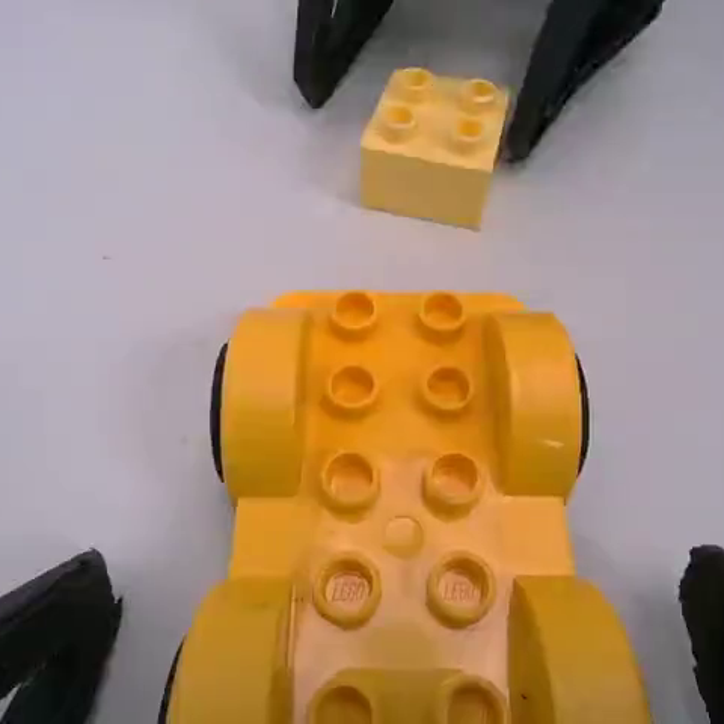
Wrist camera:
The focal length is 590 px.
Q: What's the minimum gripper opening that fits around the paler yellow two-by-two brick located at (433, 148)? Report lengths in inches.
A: It measures about 1.3in.
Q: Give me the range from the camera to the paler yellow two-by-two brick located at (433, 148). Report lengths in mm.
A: Somewhere near 142mm.
